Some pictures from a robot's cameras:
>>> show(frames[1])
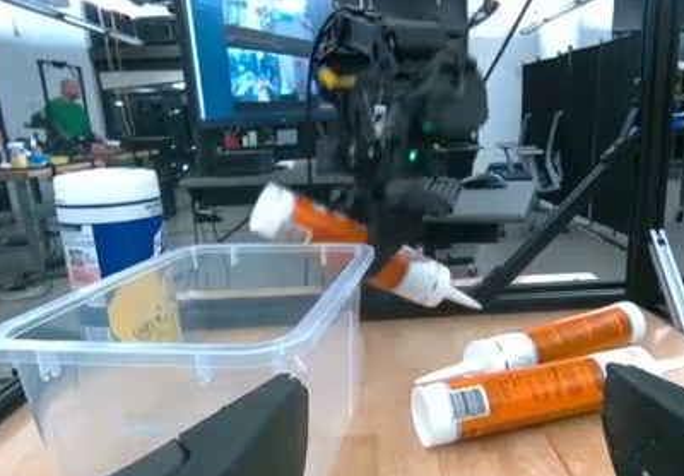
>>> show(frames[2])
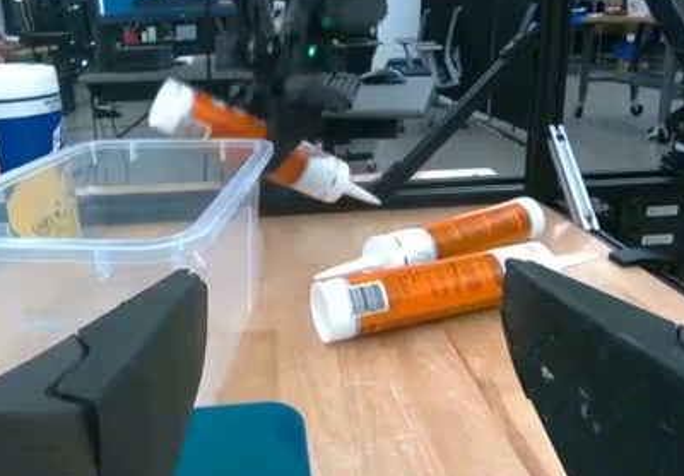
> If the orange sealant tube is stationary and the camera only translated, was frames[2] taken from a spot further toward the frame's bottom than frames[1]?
yes
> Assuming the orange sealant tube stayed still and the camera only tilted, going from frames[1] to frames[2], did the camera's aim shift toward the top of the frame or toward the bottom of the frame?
toward the bottom of the frame
